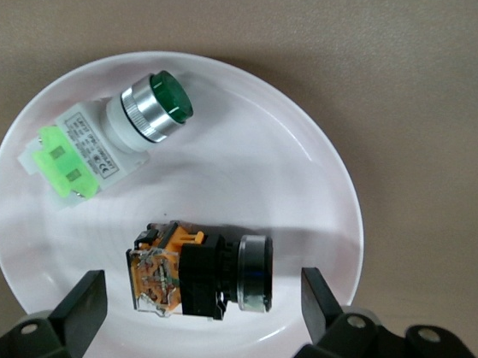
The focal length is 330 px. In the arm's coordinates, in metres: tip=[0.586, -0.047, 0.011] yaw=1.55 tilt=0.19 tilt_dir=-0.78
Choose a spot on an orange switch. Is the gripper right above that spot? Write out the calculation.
Orange switch: at (197, 272)
Spot straight below the gripper: (203, 274)
Offset right in the picture ~ 0.000 m
Offset up in the picture ~ 0.009 m
Picture right, in the arm's axes = (cos(yaw), sin(yaw)) = (cos(1.55), sin(1.55)) = (0.021, 1.000)
Picture up, in the arm's axes = (-sin(yaw), cos(yaw)) = (-1.000, 0.021)
Move = offset right * picture right + offset up * picture up = 0.000 * (0.021, 1.000) + 0.009 * (-1.000, 0.021) = (-0.009, 0.000) m
New position = tip + move = (0.586, -0.047) + (-0.009, 0.000) = (0.577, -0.047) m
Length of the move = sqrt((-0.009)**2 + 0.000**2) = 0.009 m
Lined up (within 0.02 m)? 0.009 < 0.02, so yes
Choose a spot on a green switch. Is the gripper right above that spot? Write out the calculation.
Green switch: at (113, 140)
Spot straight below the gripper: (203, 274)
Offset right in the picture ~ -0.035 m
Offset up in the picture ~ 0.070 m
Picture right, in the arm's axes = (cos(yaw), sin(yaw)) = (cos(1.55), sin(1.55)) = (0.021, 1.000)
Picture up, in the arm's axes = (-sin(yaw), cos(yaw)) = (-1.000, 0.021)
Move = offset right * picture right + offset up * picture up = -0.035 * (0.021, 1.000) + 0.070 * (-1.000, 0.021) = (-0.071, -0.034) m
New position = tip + move = (0.586, -0.047) + (-0.071, -0.034) = (0.515, -0.081) m
Length of the move = sqrt((-0.071)**2 + (-0.034)**2) = 0.079 m
Lined up (within 0.02 m)? 0.079 >= 0.02, so no
